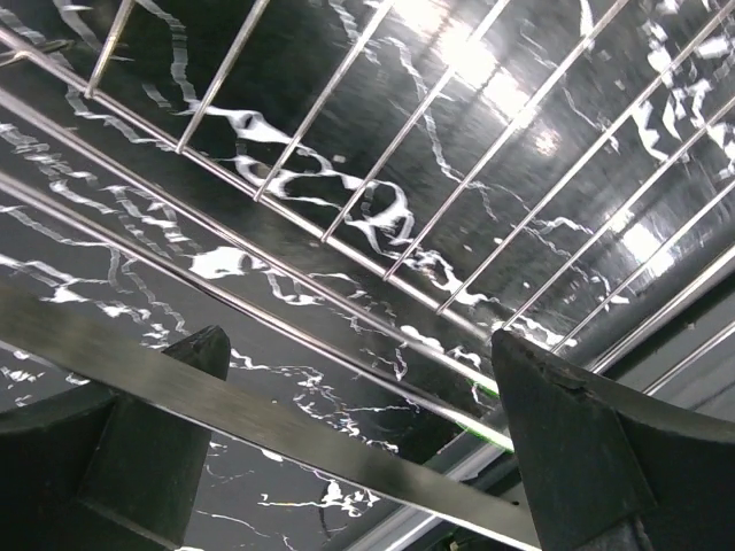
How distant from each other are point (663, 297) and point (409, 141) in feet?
0.54

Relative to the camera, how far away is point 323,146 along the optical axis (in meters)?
0.18

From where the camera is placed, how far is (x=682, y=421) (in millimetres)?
74

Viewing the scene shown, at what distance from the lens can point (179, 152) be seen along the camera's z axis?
0.572 feet

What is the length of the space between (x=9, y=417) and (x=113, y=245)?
0.13m

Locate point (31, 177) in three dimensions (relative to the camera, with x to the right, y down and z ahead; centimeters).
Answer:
(-13.2, -4.0, 17.3)

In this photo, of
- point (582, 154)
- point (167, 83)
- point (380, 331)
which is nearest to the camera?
point (167, 83)

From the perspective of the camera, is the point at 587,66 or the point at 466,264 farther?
the point at 466,264

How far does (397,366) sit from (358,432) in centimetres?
5.2

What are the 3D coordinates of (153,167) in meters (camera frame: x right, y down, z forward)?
(-0.085, -0.045, 0.176)

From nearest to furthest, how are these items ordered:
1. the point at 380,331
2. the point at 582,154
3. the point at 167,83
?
the point at 167,83
the point at 582,154
the point at 380,331

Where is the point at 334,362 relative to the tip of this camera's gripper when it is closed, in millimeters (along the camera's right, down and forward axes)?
(-16, 24, 84)

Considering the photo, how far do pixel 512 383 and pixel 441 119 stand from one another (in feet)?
0.35

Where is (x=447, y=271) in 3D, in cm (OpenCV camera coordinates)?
(3.7, -0.4, 21.3)

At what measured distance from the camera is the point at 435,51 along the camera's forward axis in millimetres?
166

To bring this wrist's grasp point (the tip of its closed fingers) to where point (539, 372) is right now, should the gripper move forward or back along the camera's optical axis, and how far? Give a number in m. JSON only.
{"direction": "back", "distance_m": 0.037}

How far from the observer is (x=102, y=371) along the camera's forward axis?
3.67 inches

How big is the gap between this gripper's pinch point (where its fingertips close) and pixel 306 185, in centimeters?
7.3

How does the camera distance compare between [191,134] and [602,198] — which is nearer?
[191,134]

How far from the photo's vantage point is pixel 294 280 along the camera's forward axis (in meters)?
0.21

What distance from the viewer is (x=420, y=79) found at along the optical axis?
170 millimetres

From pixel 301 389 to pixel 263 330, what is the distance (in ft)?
0.14

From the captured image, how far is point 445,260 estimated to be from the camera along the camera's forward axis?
210 mm

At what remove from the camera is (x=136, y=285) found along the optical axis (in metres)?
0.20

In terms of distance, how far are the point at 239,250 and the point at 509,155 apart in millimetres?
123

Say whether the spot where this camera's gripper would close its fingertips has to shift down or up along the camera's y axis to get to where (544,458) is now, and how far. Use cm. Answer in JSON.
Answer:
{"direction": "down", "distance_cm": 2.5}

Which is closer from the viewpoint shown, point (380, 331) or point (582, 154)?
point (582, 154)
